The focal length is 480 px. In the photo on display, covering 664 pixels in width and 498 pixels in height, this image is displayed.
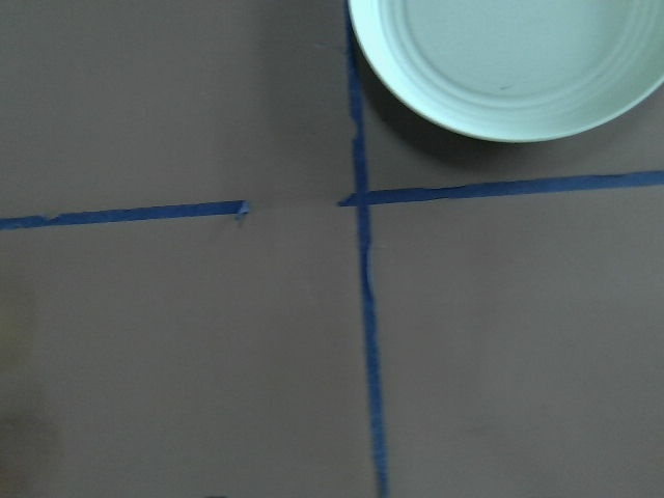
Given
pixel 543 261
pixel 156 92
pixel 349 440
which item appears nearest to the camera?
pixel 543 261

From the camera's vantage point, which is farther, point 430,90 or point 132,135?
point 132,135

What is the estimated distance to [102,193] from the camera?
402 millimetres

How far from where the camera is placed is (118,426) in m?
0.397

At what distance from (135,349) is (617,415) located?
0.366m

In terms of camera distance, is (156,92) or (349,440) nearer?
(349,440)

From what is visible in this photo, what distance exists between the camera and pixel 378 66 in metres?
0.330

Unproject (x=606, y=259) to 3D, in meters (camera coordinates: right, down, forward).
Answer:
(0.188, 0.009, 0.330)

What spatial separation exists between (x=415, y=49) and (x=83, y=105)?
0.913 feet

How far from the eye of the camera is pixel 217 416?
381mm

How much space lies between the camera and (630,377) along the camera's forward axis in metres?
0.327

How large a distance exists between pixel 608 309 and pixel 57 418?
1.454ft

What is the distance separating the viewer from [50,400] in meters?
0.409

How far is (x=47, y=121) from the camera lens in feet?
1.352

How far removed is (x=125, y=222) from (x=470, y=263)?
10.95 inches

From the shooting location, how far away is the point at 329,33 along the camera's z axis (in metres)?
0.367

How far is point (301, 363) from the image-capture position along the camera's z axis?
1.210ft

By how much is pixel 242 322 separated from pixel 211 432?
0.092m

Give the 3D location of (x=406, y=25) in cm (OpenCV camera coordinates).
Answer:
(5.3, -16.1, 34.8)

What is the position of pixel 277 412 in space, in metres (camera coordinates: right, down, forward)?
(-0.043, 0.128, 0.372)

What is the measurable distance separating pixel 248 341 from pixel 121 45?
0.268 m

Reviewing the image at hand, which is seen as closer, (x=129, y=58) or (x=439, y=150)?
(x=439, y=150)

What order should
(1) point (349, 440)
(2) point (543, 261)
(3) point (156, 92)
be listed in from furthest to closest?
(3) point (156, 92)
(1) point (349, 440)
(2) point (543, 261)
